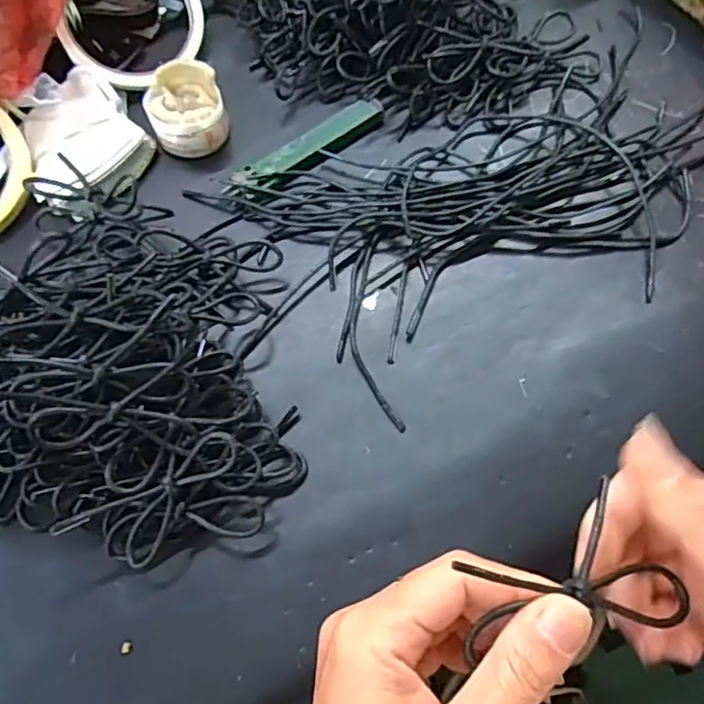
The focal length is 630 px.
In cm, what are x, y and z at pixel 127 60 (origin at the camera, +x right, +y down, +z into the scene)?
(-15.2, -19.7, 42.7)

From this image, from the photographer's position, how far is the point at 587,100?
39.0 centimetres

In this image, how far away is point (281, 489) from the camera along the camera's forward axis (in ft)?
0.981

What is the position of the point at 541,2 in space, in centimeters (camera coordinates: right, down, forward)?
(13.2, -24.4, 44.1)

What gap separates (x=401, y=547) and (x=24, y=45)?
1.181 feet

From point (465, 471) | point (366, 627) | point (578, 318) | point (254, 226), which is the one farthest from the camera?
point (254, 226)

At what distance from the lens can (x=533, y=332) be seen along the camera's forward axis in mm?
326

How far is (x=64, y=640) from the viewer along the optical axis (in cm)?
27.4

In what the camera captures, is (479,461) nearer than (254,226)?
Yes

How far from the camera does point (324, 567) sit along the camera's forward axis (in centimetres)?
28.2

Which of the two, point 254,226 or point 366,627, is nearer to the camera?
point 366,627

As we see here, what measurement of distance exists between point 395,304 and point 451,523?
119 millimetres

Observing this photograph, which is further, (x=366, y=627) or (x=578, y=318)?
(x=578, y=318)

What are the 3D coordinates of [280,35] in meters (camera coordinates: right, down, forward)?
(-0.047, -0.208, 0.416)

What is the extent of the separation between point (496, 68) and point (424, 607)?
32.3cm

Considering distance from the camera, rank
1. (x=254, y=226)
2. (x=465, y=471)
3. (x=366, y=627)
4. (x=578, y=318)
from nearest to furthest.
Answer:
(x=366, y=627) < (x=465, y=471) < (x=578, y=318) < (x=254, y=226)

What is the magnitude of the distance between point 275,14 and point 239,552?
34.6 centimetres

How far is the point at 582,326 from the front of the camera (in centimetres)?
32.5

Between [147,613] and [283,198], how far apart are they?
22.6 cm

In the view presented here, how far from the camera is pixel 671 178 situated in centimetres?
35.9

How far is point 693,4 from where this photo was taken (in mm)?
412

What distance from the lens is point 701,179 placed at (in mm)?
361

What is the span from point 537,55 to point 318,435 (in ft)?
0.901
